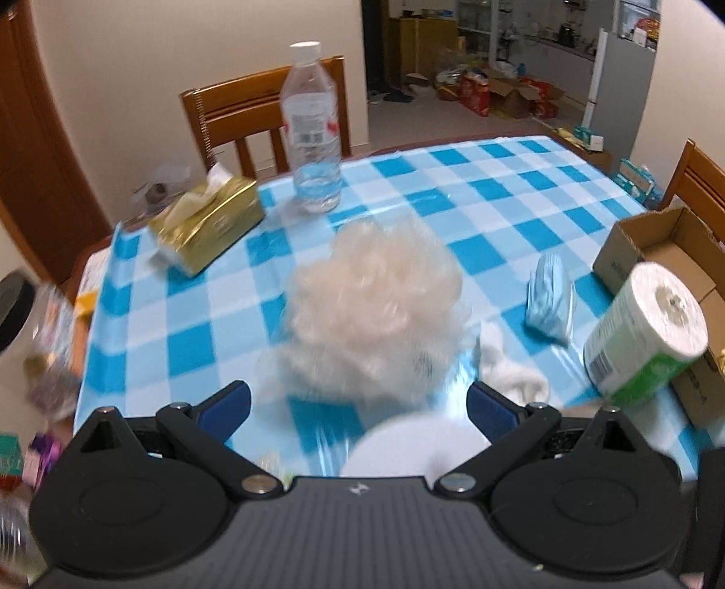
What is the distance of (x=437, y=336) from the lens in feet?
0.73

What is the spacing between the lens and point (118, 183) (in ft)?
5.15

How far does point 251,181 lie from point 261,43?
1622mm

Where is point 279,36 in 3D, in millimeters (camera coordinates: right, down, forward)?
(-428, -1461, 1364)

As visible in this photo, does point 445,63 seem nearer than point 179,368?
No

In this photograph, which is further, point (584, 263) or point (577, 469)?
point (584, 263)

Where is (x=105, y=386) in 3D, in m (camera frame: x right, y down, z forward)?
(-0.268, 0.086, 0.276)

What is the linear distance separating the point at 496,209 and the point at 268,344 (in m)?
0.35

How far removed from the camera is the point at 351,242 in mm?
247

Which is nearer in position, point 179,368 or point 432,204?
point 179,368

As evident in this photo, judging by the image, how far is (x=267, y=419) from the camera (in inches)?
10.54

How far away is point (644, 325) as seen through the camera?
7.62 inches

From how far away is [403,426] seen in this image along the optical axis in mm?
191

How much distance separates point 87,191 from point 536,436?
2.22 meters

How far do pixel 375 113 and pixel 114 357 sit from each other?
9.826ft

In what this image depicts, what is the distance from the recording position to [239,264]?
38.8 centimetres

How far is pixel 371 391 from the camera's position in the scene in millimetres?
216
